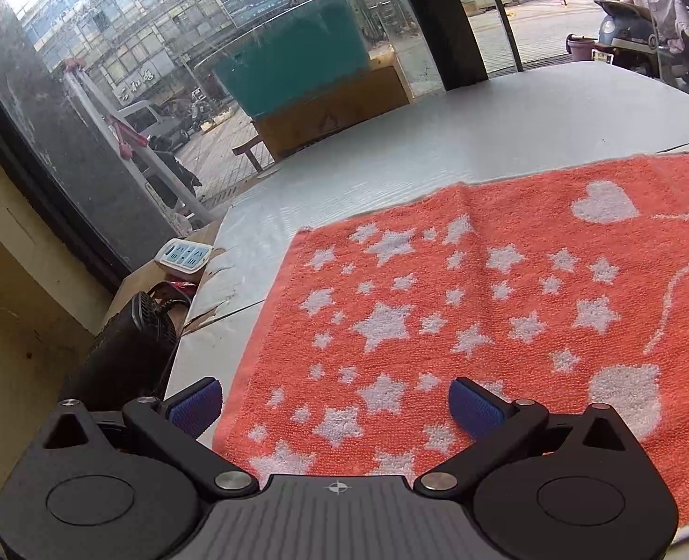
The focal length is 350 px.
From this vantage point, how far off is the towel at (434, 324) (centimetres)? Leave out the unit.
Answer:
17.9
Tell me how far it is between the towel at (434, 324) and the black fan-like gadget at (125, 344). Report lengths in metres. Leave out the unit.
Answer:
0.285
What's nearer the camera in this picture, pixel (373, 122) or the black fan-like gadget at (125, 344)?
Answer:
black fan-like gadget at (125, 344)
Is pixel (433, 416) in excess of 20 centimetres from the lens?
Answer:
No.
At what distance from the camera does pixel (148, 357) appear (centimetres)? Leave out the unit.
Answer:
29.7
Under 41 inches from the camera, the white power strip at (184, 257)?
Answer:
Yes.
